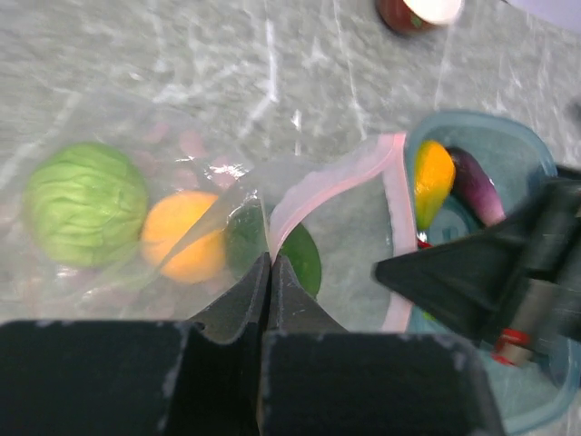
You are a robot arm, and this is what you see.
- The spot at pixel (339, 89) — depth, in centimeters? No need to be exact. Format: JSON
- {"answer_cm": 45}
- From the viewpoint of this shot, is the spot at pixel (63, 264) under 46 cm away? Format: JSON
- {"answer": true}
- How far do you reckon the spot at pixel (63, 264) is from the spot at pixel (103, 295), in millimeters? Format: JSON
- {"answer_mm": 43}
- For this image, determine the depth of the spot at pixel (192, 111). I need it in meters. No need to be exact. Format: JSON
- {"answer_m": 0.37}
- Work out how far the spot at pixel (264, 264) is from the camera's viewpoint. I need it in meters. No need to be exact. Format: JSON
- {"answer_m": 0.13}
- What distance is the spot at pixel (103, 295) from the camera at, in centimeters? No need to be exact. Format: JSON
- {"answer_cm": 31}
